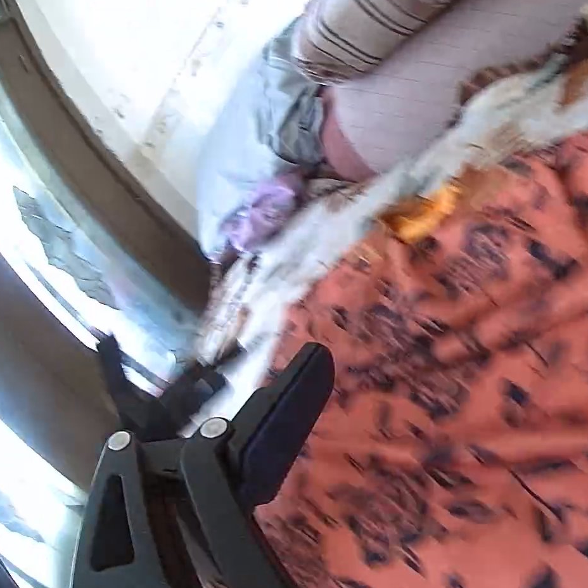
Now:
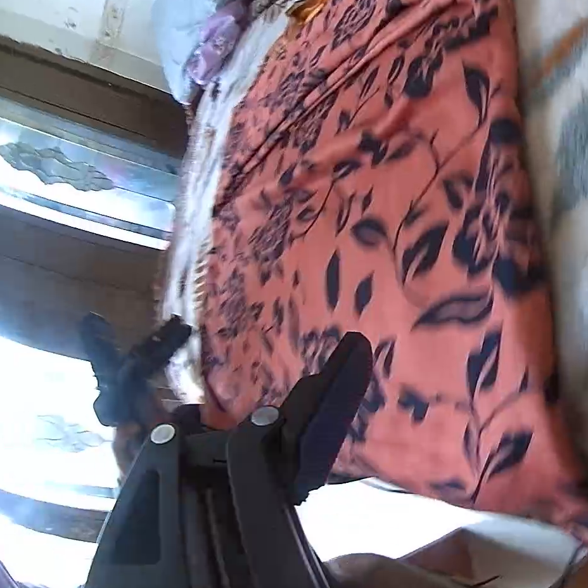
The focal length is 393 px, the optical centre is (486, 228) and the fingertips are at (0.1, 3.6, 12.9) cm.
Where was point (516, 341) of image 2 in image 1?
out of view
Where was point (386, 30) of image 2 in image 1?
[555, 288]
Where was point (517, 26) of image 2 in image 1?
out of view
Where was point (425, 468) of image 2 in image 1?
out of view
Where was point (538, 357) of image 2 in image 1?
out of view
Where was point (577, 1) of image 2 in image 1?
out of view
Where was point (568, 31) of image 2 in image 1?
out of view
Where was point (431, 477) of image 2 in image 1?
out of view
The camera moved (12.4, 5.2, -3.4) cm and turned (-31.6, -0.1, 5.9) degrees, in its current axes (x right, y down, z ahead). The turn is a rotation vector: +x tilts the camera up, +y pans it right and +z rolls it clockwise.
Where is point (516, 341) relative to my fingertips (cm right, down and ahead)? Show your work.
In image 1: out of view, so can't triangulate
Depth ≈ 13.6 cm
Right of the camera ≈ 1.1 cm
Down from the camera ≈ 4.1 cm
Offset = (right, down, depth) − fingertips = (1.1, 4.1, 13.6) − (0.1, 3.6, 12.9) = (1.0, 0.5, 0.7) cm
Between the fingers? maybe
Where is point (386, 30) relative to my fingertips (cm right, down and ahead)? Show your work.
In image 1: (555, 288)
Lens distortion: too large to triangulate
Depth ≈ 25.0 cm
Right of the camera ≈ -7.2 cm
Down from the camera ≈ -14.3 cm
Offset = (right, down, depth) − fingertips = (-7.2, -14.3, 25.0) − (0.1, 3.6, 12.9) = (-7.3, -17.9, 12.1) cm
Between the fingers? no
